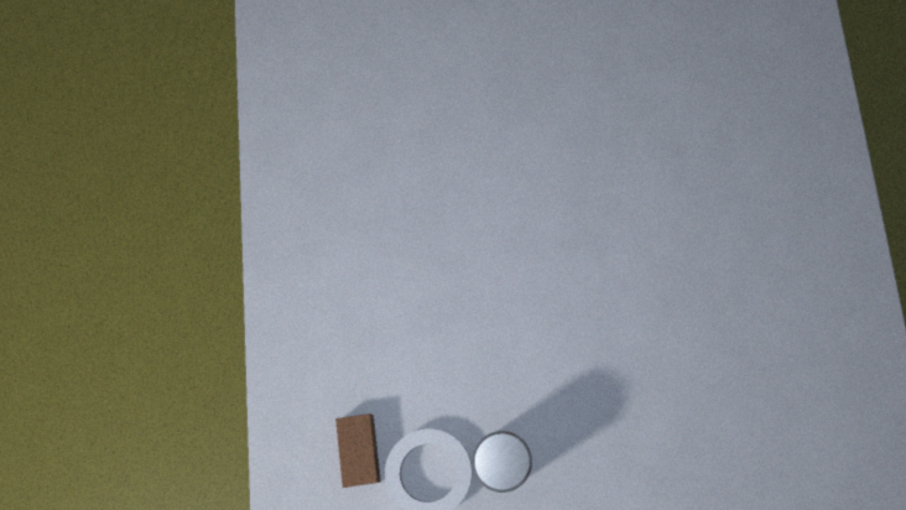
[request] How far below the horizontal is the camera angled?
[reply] 75 deg
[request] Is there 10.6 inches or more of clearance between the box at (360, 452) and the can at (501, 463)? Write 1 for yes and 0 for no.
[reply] 0
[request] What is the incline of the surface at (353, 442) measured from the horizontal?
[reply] 0 deg
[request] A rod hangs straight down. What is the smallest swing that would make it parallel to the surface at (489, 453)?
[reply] 90 deg
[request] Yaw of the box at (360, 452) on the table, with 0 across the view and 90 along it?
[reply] 83 deg
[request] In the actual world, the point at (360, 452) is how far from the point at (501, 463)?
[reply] 7.9 inches
